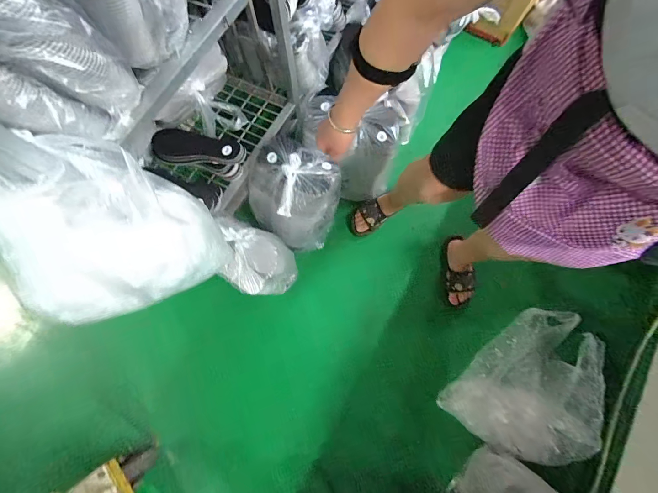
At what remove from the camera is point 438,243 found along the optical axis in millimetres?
1084

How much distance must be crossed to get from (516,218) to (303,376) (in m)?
1.093

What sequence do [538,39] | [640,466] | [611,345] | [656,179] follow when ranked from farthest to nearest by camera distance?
[611,345] > [640,466] > [538,39] > [656,179]

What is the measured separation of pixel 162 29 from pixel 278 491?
4.048 feet

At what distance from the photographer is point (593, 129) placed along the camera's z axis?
1.147 ft

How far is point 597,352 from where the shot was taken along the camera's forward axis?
90.5 cm

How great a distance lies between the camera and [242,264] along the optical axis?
794 mm

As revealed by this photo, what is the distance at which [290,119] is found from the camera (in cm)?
99.9

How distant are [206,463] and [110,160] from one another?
0.996m

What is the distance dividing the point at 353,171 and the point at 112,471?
99.2 centimetres

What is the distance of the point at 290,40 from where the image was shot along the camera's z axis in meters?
0.816

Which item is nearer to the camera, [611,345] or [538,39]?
[538,39]

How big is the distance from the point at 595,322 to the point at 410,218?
610 millimetres

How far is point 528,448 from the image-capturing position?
84.5 cm

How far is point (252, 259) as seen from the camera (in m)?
0.797

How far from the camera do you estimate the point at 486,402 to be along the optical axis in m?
0.903

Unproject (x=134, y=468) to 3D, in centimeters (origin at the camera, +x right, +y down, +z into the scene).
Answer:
(-48.6, 55.5, 81.2)

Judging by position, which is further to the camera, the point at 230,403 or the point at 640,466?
the point at 230,403

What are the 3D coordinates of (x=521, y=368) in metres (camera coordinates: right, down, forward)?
(0.539, 0.341, 0.911)

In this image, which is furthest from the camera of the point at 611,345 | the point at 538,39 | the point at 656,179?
the point at 611,345

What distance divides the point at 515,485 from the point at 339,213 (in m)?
0.827

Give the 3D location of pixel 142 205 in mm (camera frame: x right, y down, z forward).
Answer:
(-275, -60, 481)

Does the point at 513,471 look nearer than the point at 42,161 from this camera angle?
No
